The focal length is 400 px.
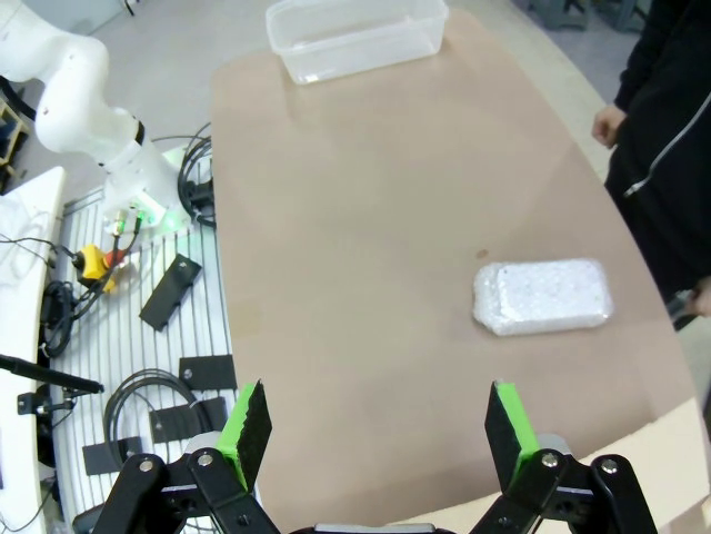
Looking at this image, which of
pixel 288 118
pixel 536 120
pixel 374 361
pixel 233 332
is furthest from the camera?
pixel 288 118

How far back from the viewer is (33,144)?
2.328 metres

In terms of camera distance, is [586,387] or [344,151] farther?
[344,151]

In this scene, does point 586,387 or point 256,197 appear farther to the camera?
point 256,197

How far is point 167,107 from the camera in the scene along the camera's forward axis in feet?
6.921

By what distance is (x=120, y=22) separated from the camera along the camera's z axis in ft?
9.438

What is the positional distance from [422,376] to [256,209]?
0.347 metres

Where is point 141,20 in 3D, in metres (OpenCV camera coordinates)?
(-1.956, -2.333, 2.773)

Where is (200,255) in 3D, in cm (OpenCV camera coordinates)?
(-30.8, -4.2, 75.9)

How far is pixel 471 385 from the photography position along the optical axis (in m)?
0.460

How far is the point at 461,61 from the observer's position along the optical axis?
2.230ft

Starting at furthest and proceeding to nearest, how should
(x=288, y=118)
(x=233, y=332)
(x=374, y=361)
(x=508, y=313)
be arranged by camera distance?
(x=288, y=118)
(x=233, y=332)
(x=374, y=361)
(x=508, y=313)

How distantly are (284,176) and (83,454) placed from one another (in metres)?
0.657

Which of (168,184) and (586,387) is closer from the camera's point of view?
(586,387)

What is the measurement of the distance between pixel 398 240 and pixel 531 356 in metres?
0.234

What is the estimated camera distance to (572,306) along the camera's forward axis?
42.7cm

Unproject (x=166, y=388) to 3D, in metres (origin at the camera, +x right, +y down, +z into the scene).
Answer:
(-0.340, 0.200, 0.648)

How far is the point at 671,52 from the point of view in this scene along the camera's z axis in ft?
1.336

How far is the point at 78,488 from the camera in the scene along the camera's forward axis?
0.582 meters

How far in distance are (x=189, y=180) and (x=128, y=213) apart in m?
0.148

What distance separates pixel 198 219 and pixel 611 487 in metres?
0.807

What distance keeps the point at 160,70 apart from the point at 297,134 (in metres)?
2.382

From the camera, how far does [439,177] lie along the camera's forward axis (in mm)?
579
